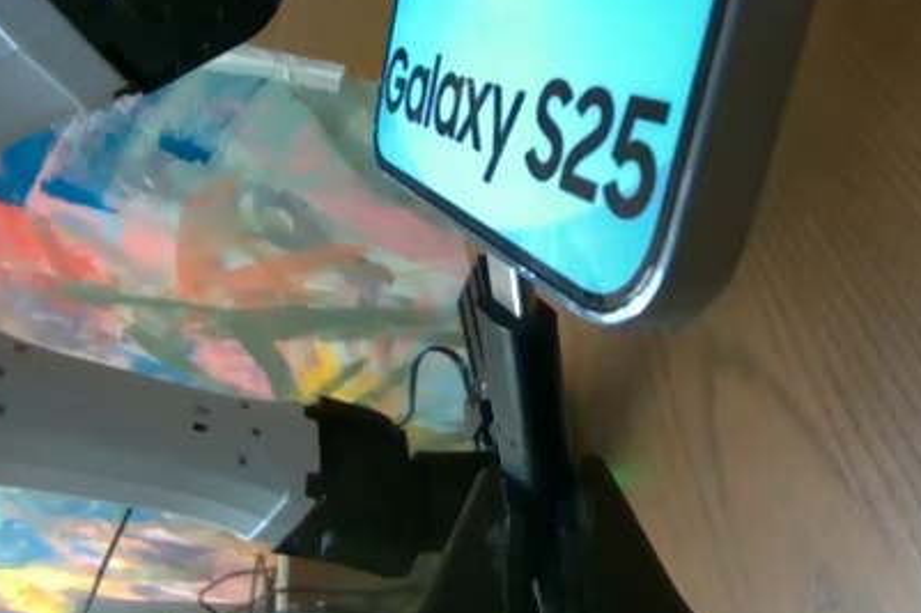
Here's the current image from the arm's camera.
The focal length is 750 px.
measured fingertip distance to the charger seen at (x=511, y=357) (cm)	2.6
